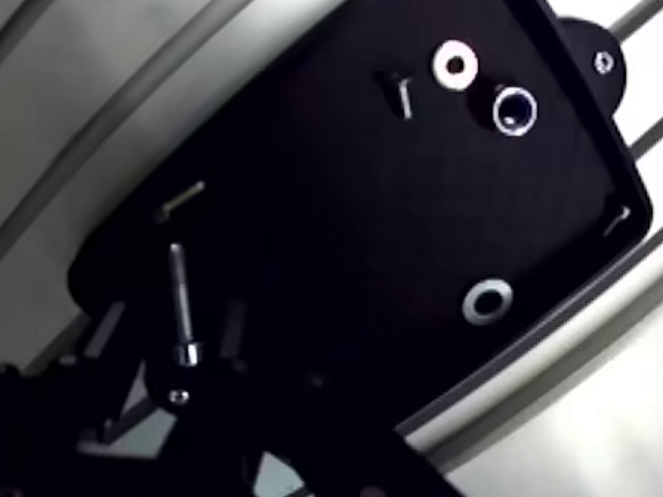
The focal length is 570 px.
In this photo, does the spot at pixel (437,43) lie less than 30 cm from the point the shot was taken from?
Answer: yes
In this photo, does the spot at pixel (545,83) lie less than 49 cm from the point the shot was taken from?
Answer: yes
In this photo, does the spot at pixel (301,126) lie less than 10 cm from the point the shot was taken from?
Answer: no
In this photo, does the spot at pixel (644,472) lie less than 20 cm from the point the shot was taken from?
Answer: no
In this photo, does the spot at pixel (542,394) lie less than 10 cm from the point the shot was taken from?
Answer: no
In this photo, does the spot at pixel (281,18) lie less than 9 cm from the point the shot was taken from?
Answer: no
